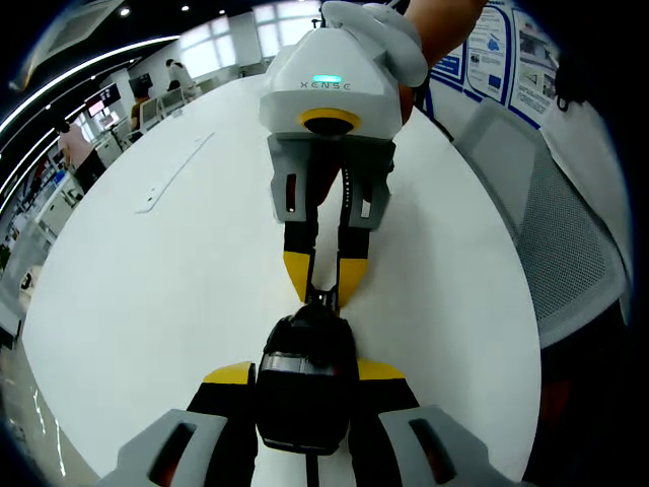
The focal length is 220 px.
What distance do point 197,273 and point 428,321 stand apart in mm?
242

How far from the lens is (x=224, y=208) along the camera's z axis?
0.27 m

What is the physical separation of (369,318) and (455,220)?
0.584 feet

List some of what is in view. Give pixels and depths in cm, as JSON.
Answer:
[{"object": "black tape measure", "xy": [304, 391], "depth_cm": 7.4}]

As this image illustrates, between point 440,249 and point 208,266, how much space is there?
0.852 ft

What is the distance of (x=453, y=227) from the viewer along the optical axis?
0.23 metres

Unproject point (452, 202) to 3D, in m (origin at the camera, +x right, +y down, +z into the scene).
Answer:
(0.199, -0.077, 0.251)

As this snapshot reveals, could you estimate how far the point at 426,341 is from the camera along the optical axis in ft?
0.52

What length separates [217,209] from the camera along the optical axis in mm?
273

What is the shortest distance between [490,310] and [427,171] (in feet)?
0.76

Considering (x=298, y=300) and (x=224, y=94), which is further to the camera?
(x=224, y=94)

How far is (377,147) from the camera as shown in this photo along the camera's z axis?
0.12 metres

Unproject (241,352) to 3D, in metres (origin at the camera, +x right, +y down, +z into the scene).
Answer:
(-0.061, 0.083, 0.167)

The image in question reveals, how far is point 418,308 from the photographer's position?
177mm

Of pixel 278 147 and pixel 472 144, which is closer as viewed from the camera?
pixel 278 147

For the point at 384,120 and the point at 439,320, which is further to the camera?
the point at 439,320

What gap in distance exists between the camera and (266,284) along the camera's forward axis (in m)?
0.20

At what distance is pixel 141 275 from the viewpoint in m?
0.22
